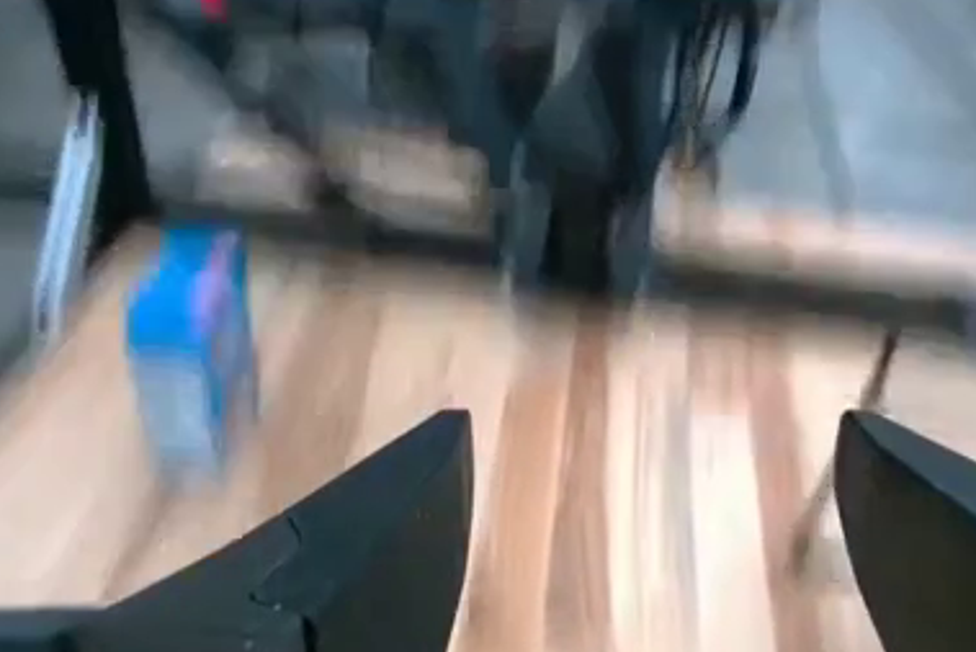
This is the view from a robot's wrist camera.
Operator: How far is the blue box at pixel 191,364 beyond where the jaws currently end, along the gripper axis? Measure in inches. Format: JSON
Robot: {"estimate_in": 12.5}
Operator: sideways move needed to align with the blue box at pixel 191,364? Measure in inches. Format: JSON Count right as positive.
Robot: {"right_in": -8.8}
